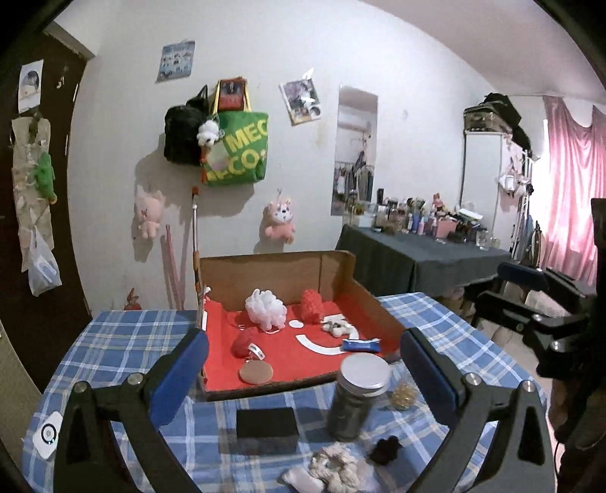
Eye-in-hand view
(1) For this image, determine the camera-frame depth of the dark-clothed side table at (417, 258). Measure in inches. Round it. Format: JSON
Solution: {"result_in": 36}
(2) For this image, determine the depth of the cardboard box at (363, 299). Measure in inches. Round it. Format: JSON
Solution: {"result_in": 20}
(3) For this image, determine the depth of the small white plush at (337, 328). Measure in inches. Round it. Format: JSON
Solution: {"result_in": 19}
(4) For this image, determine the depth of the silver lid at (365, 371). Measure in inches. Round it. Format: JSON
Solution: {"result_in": 9}
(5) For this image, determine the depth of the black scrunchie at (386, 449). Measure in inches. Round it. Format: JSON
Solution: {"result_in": 8}
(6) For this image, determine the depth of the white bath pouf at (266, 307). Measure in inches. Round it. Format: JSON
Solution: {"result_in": 18}
